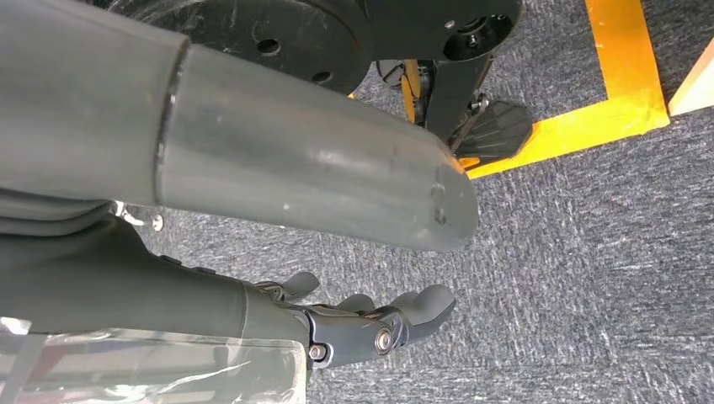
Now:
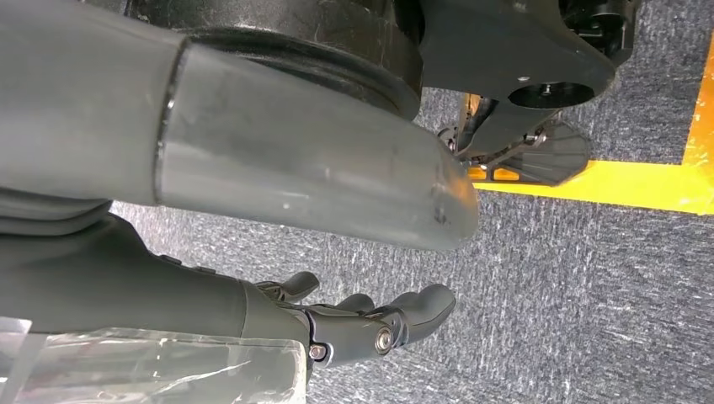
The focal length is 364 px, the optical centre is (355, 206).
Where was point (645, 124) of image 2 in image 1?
[564, 78]
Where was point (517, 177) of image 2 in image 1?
[478, 160]
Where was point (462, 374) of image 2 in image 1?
[503, 369]
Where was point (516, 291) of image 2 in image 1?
[520, 265]
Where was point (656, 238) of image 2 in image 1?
[618, 167]
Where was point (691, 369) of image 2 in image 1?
[704, 272]
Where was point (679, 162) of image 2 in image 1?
[606, 97]
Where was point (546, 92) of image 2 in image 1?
[473, 42]
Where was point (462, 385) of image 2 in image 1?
[508, 381]
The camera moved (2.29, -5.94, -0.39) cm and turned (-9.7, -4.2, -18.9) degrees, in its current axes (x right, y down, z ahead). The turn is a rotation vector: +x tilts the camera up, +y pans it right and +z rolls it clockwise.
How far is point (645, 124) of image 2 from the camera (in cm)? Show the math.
Same point in image 1: (564, 78)
Lens distortion: small
Without the rotation = (564, 78) rotated by (9.7, 4.2, 18.9) degrees = (661, 87)
Disparity in y = 87 − 124 = -37 px
Pixels from centre = 87 − 206 = -119 px
Depth = (focal length × move down − pixels from centre × move ahead) / disparity = (364 × (-5.94) − (-119) × (-0.39)) / (-37) = (-2162.16 − 46.41) / (-37) = -2208.57 / (-37) = 59.7 cm
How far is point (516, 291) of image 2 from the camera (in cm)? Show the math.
Same point in image 1: (520, 265)
Lens distortion: small
Without the rotation = (520, 265) rotated by (9.7, 4.2, 18.9) degrees = (530, 260)
Disparity in y = 260 − 291 = -31 px
Pixels from centre = 260 − 206 = 54 px
Depth = (focal length × move down − pixels from centre × move ahead) / disparity = (364 × (-5.94) − 54 × (-0.39)) / (-31) = (-2162.16 − (-21.06)) / (-31) = -2141.1 / (-31) = 69.1 cm
